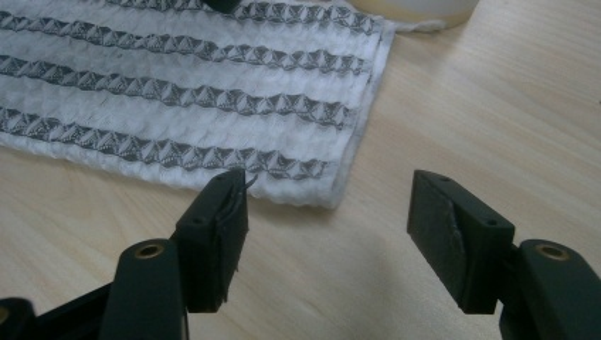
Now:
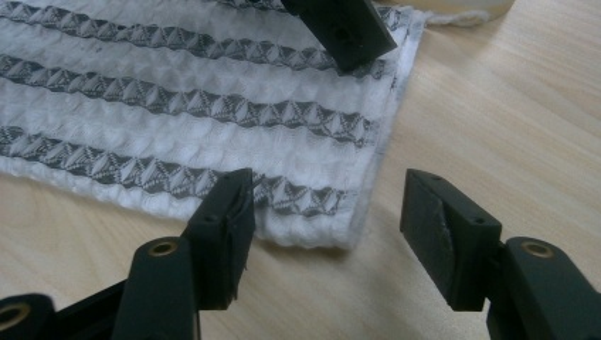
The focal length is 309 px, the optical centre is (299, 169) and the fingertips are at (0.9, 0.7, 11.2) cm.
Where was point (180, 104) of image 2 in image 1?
[190, 98]
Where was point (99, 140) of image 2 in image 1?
[123, 127]
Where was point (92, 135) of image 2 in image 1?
[117, 123]
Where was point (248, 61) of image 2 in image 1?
[247, 63]
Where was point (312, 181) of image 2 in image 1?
[300, 155]
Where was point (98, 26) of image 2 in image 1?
[118, 36]
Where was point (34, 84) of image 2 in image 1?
[66, 84]
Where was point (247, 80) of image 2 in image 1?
[246, 78]
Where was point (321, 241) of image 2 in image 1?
[308, 200]
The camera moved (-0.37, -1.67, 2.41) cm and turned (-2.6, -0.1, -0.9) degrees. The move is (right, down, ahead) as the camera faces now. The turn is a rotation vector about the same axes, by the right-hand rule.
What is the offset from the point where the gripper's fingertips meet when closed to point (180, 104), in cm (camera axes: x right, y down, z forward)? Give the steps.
Same point in image 1: (190, 98)
Lens distortion: small
Corrected for the turn = (190, 98) rotated by (2.6, 0.1, 0.9) degrees = (191, 81)
Shift in y = 81 - 104 = -23 px
Pixels from centre = 81 - 169 = -88 px
Depth = (focal length * move down - pixels from centre * move ahead) / shift = (309 * (-1.67) - (-88) * 2.41) / (-23) = (-516.03 - (-212.08)) / (-23) = -303.95 / (-23) = 13.2 cm
Right of the camera = (x - centre x) * depth / focal length = (180 - 299) * 13.2 / 309 = -5.1 cm
Down from the camera = (y - centre y) * depth / focal length = (104 - 169) * 13.2 / 309 = -2.8 cm
From the fingertips = (right, down, depth) - fingertips = (-5.1, -2.8, 13.2) - (0.9, 0.7, 11.2) = (-6.0, -3.5, 2.0) cm
Between the fingers? no
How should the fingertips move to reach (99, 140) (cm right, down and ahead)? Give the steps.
Same point in image 1: (123, 127)
Lens distortion: small
Corrected for the turn = (123, 127) rotated by (2.6, 0.1, 0.9) degrees = (123, 110)
Shift in y = 110 - 140 = -30 px
Pixels from centre = 110 - 169 = -59 px
Depth = (focal length * move down - pixels from centre * move ahead) / shift = (309 * (-1.67) - (-59) * 2.41) / (-30) = (-516.03 - (-142.19)) / (-30) = -373.84 / (-30) = 12.5 cm
Right of the camera = (x - centre x) * depth / focal length = (99 - 299) * 12.5 / 309 = -8.1 cm
Down from the camera = (y - centre y) * depth / focal length = (140 - 169) * 12.5 / 309 = -1.2 cm
From the fingertips = (right, down, depth) - fingertips = (-8.1, -1.2, 12.5) - (0.9, 0.7, 11.2) = (-9.0, -1.9, 1.3) cm
Between the fingers? no
